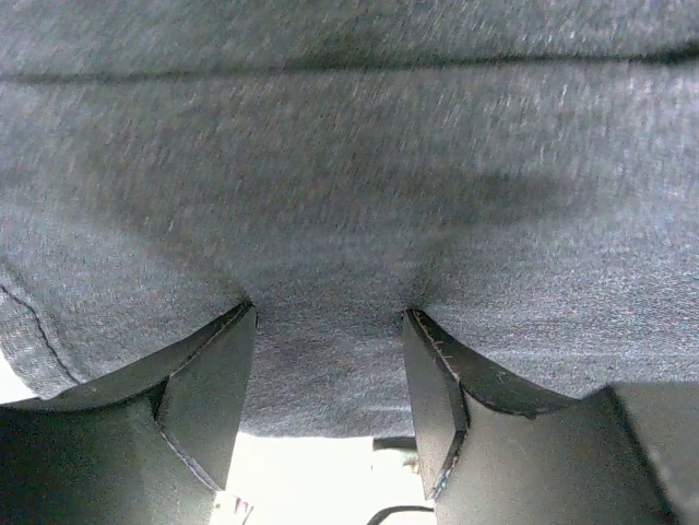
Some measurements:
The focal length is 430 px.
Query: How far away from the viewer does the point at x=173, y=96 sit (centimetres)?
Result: It's 8.0 cm away.
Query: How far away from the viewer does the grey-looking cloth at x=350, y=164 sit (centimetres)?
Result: It's 8.7 cm away.
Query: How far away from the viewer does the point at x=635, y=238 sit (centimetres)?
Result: It's 10.4 cm away.
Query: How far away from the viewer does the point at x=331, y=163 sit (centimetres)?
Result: It's 8.7 cm away.
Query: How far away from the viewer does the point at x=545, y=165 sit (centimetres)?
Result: It's 8.4 cm away.
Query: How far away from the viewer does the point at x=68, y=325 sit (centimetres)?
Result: It's 13.4 cm away.
